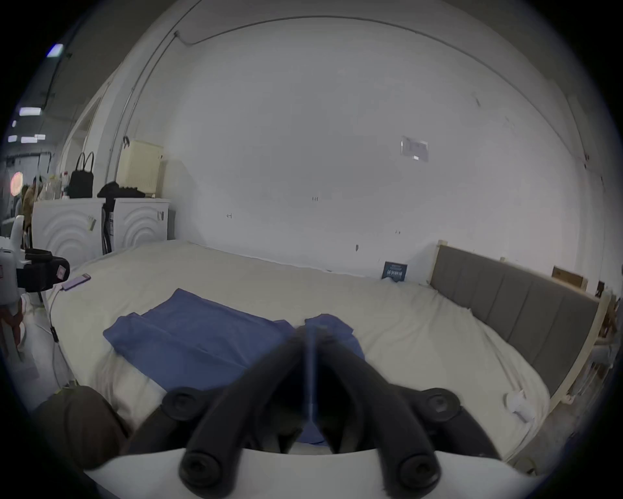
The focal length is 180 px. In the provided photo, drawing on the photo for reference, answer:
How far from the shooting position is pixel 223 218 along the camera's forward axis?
1.338 meters

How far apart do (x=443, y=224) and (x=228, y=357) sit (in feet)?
4.847

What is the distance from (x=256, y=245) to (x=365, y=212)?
82.1 centimetres

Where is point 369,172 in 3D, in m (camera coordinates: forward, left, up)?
(1.161, -0.396, 0.529)

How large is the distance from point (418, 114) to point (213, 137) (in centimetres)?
169.4

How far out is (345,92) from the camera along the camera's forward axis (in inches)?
41.93

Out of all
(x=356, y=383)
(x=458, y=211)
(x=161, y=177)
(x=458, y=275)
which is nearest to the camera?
(x=356, y=383)

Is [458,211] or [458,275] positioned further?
[458,211]

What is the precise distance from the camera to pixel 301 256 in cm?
130.6

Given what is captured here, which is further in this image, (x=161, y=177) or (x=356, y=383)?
(x=161, y=177)

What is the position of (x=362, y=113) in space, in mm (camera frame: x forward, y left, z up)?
(1085, -373, 1004)

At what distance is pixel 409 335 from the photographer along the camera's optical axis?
0.524m

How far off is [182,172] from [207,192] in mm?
398

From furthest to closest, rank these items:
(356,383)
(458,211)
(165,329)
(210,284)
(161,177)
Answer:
(161,177) > (458,211) > (210,284) > (165,329) > (356,383)

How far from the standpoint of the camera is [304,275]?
105.0 centimetres

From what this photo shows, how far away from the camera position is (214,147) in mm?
1254

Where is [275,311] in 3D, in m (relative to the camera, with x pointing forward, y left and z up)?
(0.596, 0.124, -0.210)

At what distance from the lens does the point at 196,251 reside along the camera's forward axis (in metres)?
1.095

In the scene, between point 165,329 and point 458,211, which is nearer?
point 165,329

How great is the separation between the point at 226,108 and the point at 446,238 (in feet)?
6.914

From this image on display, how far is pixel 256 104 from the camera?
1.158 m

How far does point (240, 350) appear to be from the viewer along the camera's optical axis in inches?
14.78

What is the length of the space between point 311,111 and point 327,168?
19.02 inches
